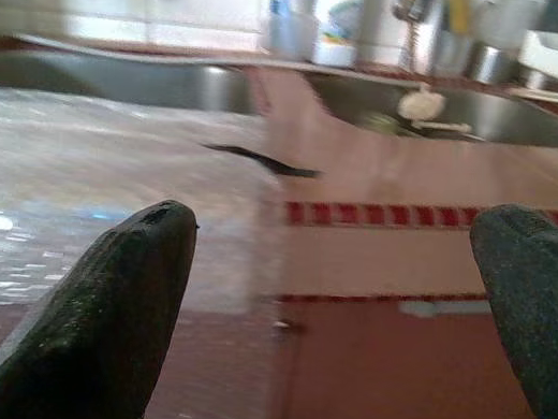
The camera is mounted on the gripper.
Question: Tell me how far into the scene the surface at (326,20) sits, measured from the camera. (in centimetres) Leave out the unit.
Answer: 69.1

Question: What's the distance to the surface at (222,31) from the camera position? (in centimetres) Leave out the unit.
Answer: 75.8

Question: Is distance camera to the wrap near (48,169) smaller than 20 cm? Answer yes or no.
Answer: no

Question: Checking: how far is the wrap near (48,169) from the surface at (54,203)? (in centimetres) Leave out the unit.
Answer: 3.3

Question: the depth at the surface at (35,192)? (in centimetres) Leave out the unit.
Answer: 25.8

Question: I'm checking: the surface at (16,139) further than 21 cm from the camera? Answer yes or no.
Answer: yes

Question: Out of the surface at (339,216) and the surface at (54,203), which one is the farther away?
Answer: surface at (339,216)

